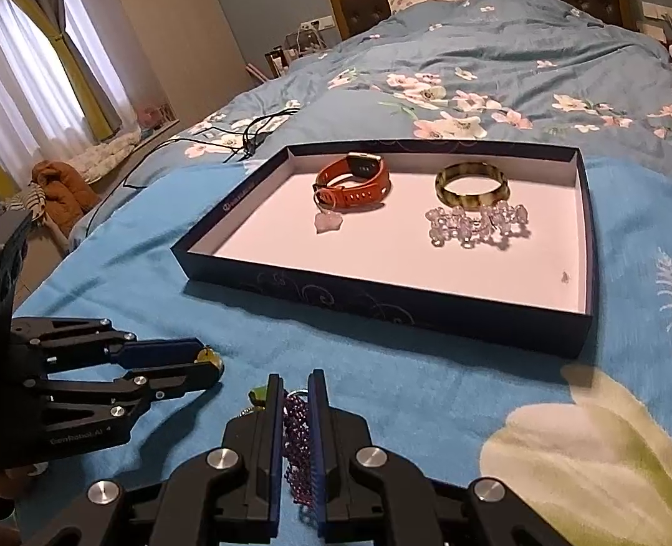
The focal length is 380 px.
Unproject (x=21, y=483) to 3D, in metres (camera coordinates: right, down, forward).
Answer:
(-0.196, 0.133, 0.152)

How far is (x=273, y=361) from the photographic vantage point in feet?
0.719

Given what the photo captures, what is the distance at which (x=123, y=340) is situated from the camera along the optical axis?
0.692 feet

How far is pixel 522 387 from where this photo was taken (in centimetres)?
16.5

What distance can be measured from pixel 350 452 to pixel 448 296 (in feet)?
0.378

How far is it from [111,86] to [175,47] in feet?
1.796

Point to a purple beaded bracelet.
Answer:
(298, 440)

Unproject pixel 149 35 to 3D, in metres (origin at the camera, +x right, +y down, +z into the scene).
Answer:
(-1.168, -1.600, 1.956)

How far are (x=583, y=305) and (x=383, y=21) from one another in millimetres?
2071

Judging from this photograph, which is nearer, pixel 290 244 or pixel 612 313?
pixel 612 313

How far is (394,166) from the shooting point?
0.353m

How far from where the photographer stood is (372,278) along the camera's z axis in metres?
0.252

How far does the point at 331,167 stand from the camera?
359 millimetres

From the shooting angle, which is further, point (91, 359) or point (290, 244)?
point (290, 244)

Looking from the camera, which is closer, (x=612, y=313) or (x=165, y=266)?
(x=612, y=313)

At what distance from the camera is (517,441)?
0.478ft

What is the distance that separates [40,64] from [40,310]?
8.200 ft

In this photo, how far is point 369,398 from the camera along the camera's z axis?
0.185m
